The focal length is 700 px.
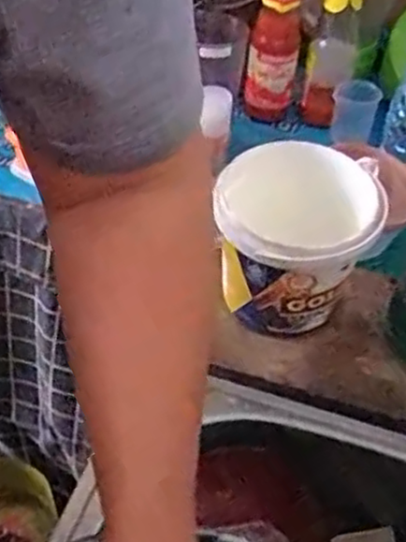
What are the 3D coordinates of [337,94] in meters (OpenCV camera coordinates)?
(0.164, -0.217, 0.871)

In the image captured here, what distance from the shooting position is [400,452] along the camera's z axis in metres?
0.575

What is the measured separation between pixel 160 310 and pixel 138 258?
2.9 cm

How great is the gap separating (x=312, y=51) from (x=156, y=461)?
64.5cm

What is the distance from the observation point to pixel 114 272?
37.4cm

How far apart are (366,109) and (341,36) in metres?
0.094

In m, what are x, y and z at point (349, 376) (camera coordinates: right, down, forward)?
(0.123, 0.089, 0.601)

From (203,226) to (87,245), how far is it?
6.5 centimetres

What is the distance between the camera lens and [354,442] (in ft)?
1.907

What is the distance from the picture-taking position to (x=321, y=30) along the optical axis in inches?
34.08

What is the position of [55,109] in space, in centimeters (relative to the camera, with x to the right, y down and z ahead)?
(-6.5, -7.1, 30.7)

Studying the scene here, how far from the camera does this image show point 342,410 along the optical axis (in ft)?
1.940

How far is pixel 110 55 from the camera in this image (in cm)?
28.6

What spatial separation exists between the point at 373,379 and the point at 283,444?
0.308 feet

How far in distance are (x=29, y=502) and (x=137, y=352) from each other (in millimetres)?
796

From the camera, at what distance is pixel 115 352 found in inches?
14.91

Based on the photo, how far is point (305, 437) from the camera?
598 millimetres

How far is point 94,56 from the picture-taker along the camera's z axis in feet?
0.925
